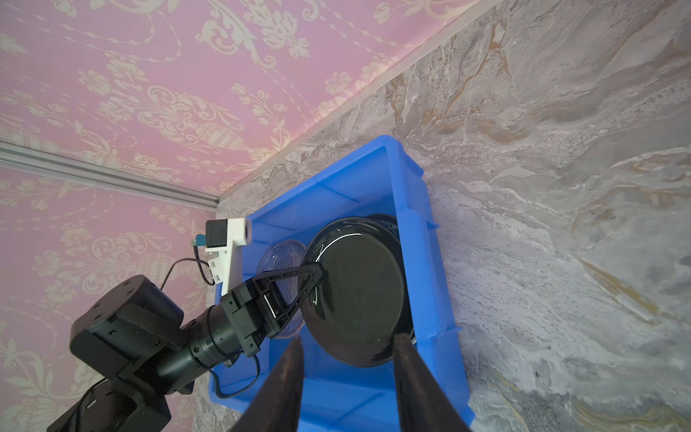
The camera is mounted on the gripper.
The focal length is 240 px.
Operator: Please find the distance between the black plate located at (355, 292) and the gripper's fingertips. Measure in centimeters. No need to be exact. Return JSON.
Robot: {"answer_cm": 20}
